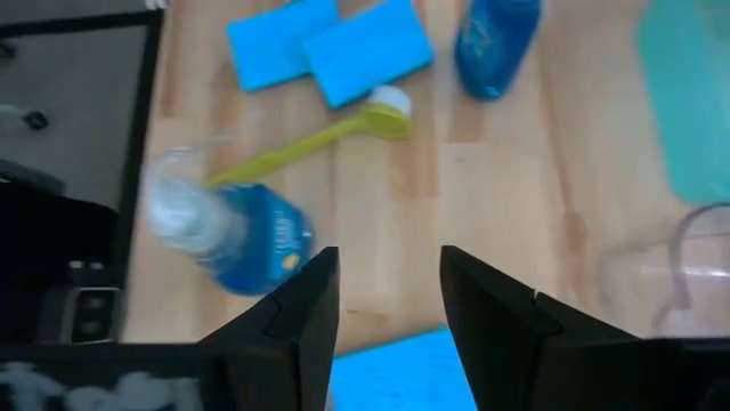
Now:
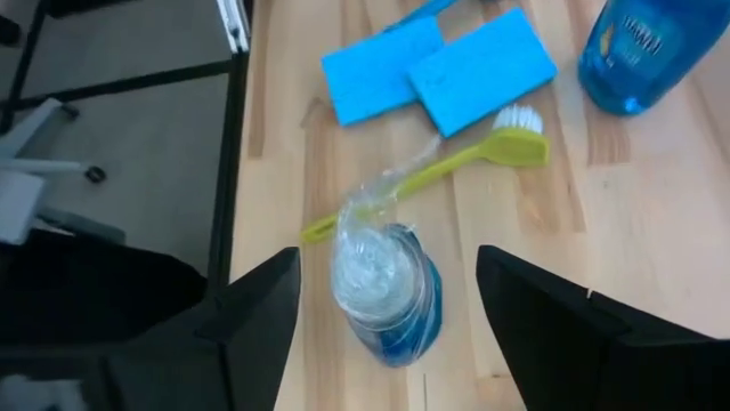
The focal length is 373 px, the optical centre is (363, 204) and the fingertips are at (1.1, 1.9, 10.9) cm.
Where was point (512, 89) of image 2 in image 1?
[391, 70]
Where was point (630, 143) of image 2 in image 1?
[484, 125]
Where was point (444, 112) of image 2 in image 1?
[332, 86]
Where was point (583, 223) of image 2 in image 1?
[437, 190]
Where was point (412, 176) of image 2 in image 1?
[300, 142]
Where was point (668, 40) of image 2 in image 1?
[496, 41]
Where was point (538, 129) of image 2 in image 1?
[406, 108]
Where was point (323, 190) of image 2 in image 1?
[224, 150]
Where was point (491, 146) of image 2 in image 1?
[365, 120]
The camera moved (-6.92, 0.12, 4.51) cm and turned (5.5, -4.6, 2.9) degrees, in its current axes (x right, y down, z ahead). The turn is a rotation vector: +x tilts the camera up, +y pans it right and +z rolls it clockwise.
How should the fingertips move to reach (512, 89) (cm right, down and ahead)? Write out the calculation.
Same point in image 1: (391, 70)
Lens distortion: small
Without the rotation = (391, 70) rotated by (-5.5, 4.6, -2.9) degrees = (414, 106)
Disparity in x = 414 − 512 = -98 px
Pixels from centre = 414 − 363 = 51 px
Depth = (focal length × move right − pixels from centre × move ahead) / disparity = (373 × (-6.92) − 51 × 4.51) / (-98) = (-2581.16 − 230.01) / (-98) = -2811.17 / (-98) = 28.7 cm
Right of the camera = (x − centre x) × depth / focal length = (512 − 363) × 28.7 / 373 = 11.5 cm
Down from the camera = (y − centre y) × depth / focal length = (89 − 204) × 28.7 / 373 = -8.8 cm
From the fingertips = (right, down, depth) − fingertips = (11.5, -8.8, 28.7) − (1.1, 1.9, 10.9) = (10.4, -10.7, 17.8) cm
Between the fingers? no
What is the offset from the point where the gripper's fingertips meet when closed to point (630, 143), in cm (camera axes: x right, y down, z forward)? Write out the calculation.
Same point in image 1: (484, 125)
Lens distortion: small
Without the rotation = (484, 125) rotated by (-5.5, 4.6, -2.9) degrees = (512, 153)
Disparity in x = 512 − 630 = -118 px
Pixels from centre = 512 − 363 = 149 px
Depth = (focal length × move right − pixels from centre × move ahead) / disparity = (373 × (-6.92) − 149 × 4.51) / (-118) = (-2581.16 − 671.99) / (-118) = -3253.15 / (-118) = 27.6 cm
Right of the camera ≈ 20.1 cm
Down from the camera ≈ -4.6 cm
From the fingertips = (right, down, depth) − fingertips = (20.1, -4.6, 27.6) − (1.1, 1.9, 10.9) = (19.0, -6.5, 16.7) cm
Between the fingers? no
